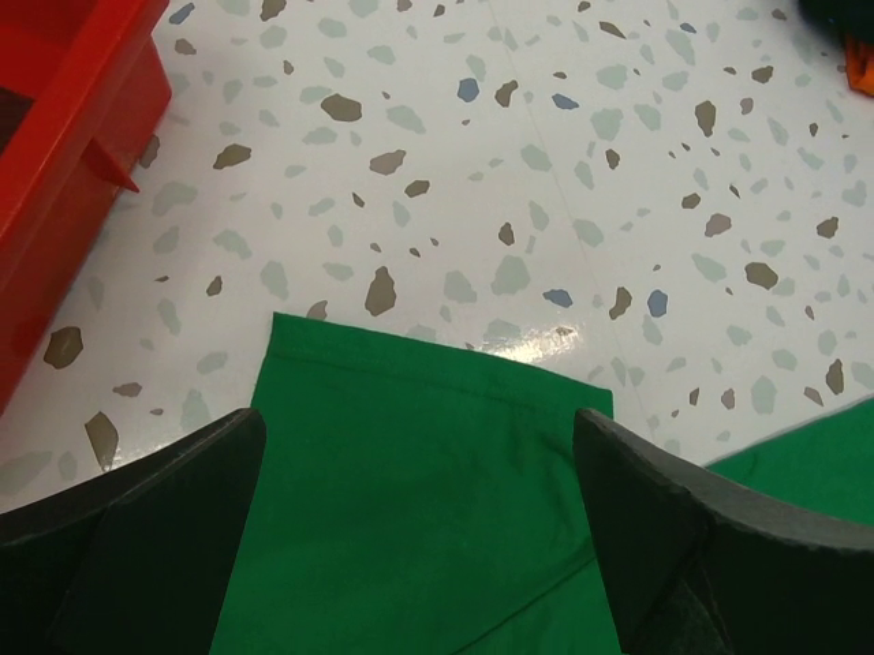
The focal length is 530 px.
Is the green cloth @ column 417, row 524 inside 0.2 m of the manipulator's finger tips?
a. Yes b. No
a
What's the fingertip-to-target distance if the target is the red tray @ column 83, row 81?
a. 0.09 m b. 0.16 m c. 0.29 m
b
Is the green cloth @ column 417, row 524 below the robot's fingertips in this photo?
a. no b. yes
b
